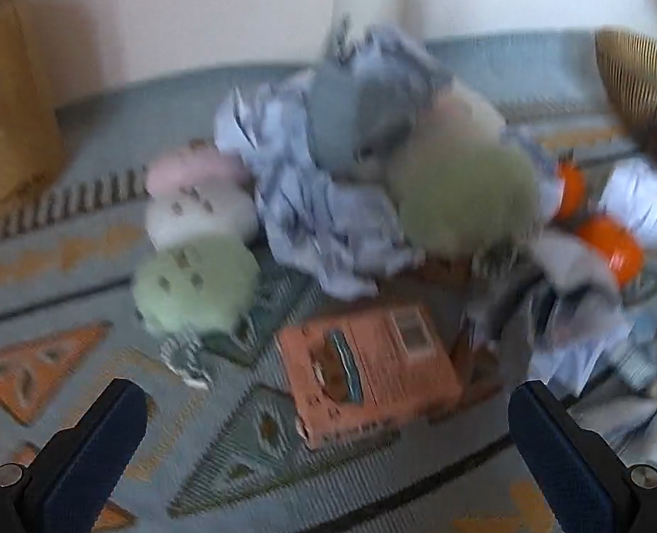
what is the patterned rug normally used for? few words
covering the floor
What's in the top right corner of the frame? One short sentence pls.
It's part of a tan woven basket.
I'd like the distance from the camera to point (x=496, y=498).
131 millimetres
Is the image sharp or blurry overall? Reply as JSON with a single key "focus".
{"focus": "blurry"}
